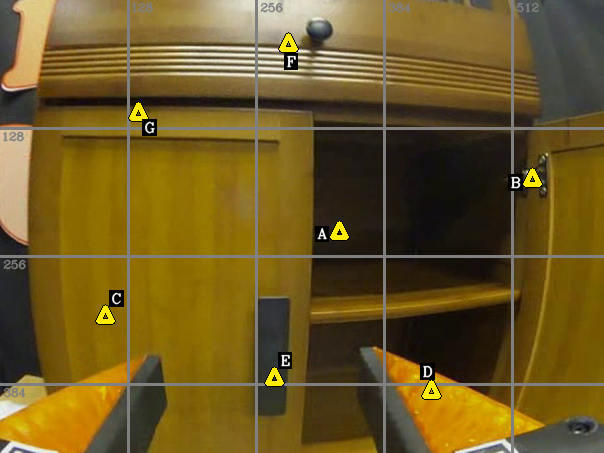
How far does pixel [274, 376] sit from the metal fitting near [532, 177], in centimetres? 36.9
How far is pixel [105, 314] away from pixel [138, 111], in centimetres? 22.8
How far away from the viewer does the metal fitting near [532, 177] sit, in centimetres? 41.6
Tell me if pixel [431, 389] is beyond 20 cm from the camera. No.
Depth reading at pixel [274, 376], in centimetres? 37.6
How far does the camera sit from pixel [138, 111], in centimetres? 34.8
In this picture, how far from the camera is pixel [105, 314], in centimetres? 36.5
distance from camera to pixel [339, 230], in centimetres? 74.7
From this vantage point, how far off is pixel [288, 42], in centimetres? 36.6
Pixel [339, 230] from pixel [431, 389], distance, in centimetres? 62.8
